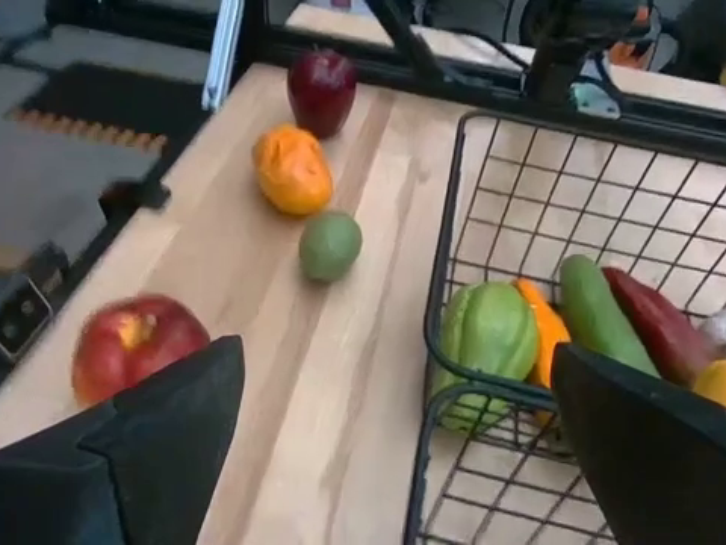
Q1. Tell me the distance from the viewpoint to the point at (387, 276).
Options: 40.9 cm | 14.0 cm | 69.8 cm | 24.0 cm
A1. 40.9 cm

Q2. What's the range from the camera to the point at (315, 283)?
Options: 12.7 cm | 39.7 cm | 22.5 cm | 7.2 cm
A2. 39.7 cm

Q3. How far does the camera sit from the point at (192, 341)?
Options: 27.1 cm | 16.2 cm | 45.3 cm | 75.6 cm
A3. 27.1 cm

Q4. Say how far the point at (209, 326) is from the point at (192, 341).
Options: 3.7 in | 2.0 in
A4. 3.7 in

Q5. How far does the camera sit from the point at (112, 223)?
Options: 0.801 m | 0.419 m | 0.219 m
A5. 0.419 m

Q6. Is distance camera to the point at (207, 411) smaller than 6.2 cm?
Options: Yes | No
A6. No

